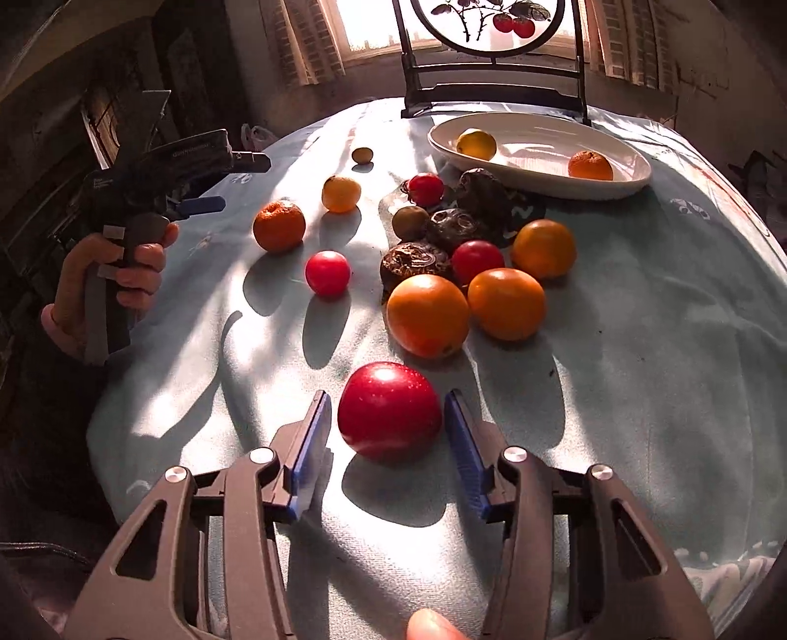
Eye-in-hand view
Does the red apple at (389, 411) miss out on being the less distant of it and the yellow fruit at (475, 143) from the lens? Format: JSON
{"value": "no"}
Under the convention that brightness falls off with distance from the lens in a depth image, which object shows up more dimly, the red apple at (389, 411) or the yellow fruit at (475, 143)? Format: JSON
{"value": "the yellow fruit"}
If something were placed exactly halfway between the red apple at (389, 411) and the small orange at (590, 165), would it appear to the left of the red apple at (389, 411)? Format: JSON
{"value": "no"}
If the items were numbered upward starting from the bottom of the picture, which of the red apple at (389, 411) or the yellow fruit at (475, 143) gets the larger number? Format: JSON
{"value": "the yellow fruit"}
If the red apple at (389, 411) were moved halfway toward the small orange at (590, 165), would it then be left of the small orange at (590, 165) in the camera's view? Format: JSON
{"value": "yes"}
